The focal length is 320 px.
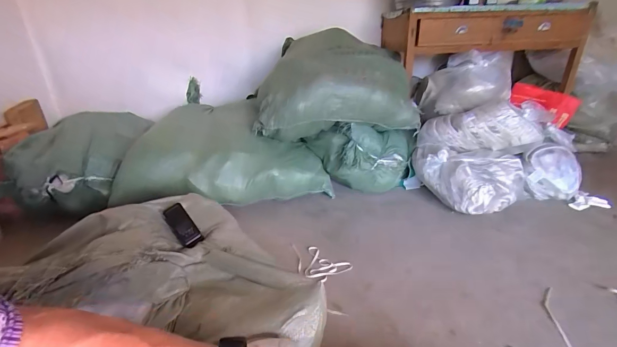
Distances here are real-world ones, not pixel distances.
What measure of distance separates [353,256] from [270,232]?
1.061 ft

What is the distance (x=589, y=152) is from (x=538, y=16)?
0.855m

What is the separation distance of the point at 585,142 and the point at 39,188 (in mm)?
2697

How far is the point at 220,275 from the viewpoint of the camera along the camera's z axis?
773 mm

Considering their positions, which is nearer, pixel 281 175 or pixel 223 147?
pixel 281 175

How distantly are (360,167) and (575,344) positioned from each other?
907mm

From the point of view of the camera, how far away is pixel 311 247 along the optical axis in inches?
44.72

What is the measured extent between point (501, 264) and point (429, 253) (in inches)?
8.38

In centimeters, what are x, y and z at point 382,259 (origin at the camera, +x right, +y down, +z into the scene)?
(24.7, 28.8, 106.6)

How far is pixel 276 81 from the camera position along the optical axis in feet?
5.312

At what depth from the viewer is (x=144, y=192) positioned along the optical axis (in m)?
1.300

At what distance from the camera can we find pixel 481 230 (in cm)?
117.3

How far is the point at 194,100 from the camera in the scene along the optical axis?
216.6 centimetres

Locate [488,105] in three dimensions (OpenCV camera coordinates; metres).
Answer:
(0.789, -0.297, 1.402)

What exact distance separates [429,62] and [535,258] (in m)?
1.758

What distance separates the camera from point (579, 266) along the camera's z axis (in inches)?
39.46

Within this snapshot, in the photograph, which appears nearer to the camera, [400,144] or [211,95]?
[400,144]

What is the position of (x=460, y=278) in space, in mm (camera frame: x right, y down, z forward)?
(462, 318, 969)

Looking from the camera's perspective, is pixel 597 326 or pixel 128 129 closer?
pixel 597 326

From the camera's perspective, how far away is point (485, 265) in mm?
1008

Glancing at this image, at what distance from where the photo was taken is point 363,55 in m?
1.476

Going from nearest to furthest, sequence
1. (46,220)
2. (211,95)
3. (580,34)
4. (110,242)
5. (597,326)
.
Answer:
(110,242), (597,326), (46,220), (580,34), (211,95)

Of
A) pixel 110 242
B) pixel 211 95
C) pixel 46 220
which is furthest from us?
pixel 211 95
